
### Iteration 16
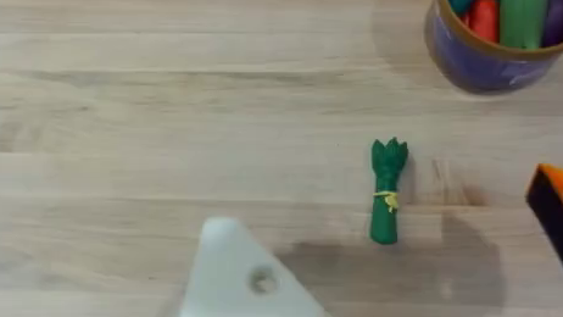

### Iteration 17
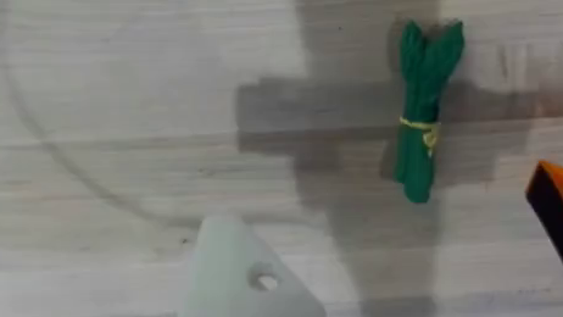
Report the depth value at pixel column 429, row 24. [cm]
About 25.3 cm from the camera.
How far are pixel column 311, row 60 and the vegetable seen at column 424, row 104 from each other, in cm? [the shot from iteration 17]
About 7.0 cm.
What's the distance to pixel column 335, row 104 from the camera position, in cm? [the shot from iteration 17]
Roughly 26.8 cm.
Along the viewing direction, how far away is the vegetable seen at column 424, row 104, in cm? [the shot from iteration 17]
Depth: 24.1 cm.
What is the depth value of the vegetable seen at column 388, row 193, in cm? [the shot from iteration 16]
It's roughly 41.3 cm from the lens.
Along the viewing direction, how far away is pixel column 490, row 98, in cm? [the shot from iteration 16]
Depth: 44.7 cm.
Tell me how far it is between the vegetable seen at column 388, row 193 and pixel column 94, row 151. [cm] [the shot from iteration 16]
Approximately 30.9 cm.
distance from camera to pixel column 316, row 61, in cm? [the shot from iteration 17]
Somewhere near 26.2 cm.
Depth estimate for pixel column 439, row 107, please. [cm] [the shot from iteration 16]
Looks like 45.2 cm.
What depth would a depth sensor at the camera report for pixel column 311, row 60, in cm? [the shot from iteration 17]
It's about 26.2 cm away.
